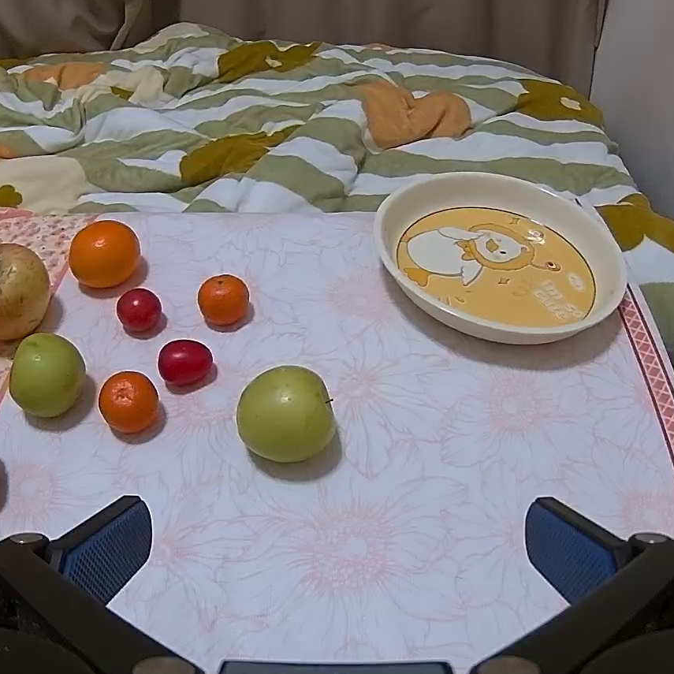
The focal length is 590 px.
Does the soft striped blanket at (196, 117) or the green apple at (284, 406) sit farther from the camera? Ranking the soft striped blanket at (196, 117) and the green apple at (284, 406) by depth, the farther comes out as the soft striped blanket.
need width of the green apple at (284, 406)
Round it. The green apple at (284, 406) has a width of 2 in.
